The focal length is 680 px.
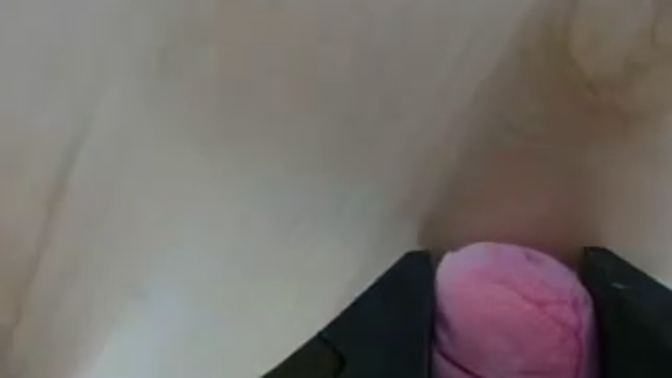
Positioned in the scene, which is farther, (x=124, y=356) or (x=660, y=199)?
(x=124, y=356)

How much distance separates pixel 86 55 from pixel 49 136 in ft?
0.05

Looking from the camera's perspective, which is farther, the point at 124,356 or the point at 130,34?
the point at 124,356

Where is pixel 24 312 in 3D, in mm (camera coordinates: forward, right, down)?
(132, -56, 22)

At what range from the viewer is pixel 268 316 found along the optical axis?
0.12 m

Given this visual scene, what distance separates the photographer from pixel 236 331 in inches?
5.04

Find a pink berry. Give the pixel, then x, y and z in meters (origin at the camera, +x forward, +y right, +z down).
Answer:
(512,343), at (0.092, 0.024, 0.021)

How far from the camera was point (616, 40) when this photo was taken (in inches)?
3.64

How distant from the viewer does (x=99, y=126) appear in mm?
111

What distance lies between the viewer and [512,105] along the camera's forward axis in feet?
0.33

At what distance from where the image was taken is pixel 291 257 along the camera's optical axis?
4.66 inches

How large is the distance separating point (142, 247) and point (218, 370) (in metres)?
0.03

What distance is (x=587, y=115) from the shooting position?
0.323 feet

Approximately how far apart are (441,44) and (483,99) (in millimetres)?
11

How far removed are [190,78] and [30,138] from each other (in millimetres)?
29

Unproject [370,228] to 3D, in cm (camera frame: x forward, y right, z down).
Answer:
(11.3, 0.6, 0.7)

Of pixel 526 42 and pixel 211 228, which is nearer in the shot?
pixel 526 42

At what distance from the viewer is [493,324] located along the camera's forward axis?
9.3 centimetres
